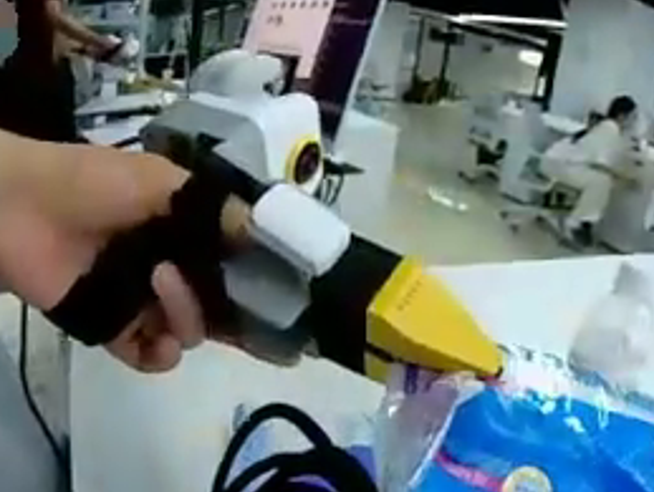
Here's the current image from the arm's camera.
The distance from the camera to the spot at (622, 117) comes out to 3.03 meters.
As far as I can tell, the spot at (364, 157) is 2.10 meters from the camera.
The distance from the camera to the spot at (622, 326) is 0.31 meters.
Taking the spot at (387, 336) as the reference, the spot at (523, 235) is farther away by 3.36 meters.
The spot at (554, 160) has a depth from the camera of 3.32 meters.
